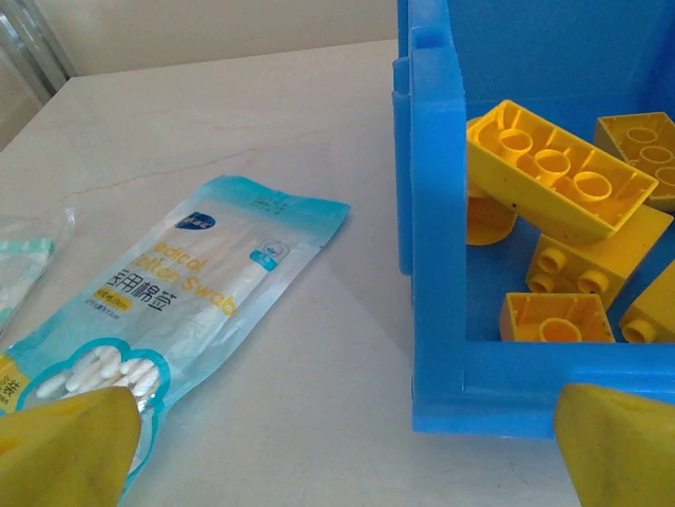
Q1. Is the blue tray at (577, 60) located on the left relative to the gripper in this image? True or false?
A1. False.

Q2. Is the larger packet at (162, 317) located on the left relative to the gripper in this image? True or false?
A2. True.

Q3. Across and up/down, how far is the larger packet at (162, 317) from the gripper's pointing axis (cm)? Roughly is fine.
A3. Left: 8 centimeters, then down: 3 centimeters.

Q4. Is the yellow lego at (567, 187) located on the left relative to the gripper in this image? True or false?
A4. False.

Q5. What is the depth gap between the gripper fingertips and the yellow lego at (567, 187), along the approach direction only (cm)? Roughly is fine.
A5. 7 centimeters.

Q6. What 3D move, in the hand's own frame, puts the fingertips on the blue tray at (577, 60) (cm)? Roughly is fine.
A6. Right: 13 centimeters, then up: 7 centimeters, then forward: 19 centimeters.

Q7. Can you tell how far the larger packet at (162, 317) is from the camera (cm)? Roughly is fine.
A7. 18 centimeters.

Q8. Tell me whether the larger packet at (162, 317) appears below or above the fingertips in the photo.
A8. Above.

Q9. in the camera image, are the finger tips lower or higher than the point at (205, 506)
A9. Higher.

